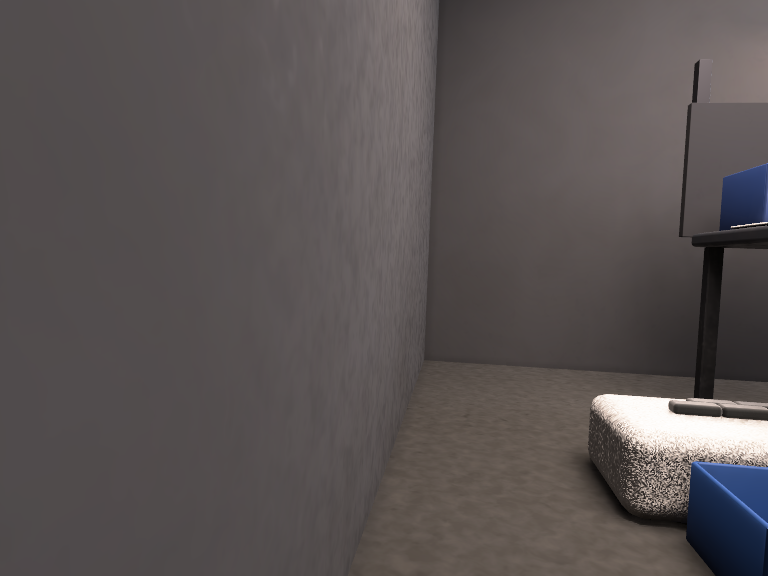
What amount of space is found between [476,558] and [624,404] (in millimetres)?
667

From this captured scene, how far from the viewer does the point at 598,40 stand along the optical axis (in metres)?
2.92

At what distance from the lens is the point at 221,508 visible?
1.398 ft

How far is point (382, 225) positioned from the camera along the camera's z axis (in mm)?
1232

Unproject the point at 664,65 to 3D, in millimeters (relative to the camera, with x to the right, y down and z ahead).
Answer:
(1543, -1224, 2882)

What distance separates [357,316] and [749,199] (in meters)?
1.59

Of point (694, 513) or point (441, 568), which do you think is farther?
point (694, 513)

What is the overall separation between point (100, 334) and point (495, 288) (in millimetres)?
2913

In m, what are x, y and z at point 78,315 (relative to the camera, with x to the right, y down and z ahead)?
(-0.149, 0.013, 0.255)

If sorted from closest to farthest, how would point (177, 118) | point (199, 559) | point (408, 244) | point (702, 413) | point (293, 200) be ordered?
1. point (177, 118)
2. point (199, 559)
3. point (293, 200)
4. point (702, 413)
5. point (408, 244)

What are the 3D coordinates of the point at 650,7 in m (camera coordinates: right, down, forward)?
(1.463, -1.540, 2.877)

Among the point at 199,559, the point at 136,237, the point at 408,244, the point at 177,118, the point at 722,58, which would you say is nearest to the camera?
the point at 136,237

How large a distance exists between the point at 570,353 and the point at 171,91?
300.5 centimetres

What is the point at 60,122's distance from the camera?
9.38 inches

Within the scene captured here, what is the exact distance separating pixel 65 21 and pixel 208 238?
16.9 cm

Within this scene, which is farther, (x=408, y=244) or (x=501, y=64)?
(x=501, y=64)

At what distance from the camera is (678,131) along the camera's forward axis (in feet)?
9.48

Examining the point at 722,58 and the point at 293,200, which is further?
the point at 722,58

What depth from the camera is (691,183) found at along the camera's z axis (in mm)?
2172

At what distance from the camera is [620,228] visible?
2957 millimetres

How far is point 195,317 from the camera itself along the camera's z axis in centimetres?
37.0

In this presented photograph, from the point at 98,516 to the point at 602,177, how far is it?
3.11 m

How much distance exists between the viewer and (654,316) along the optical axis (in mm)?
2955
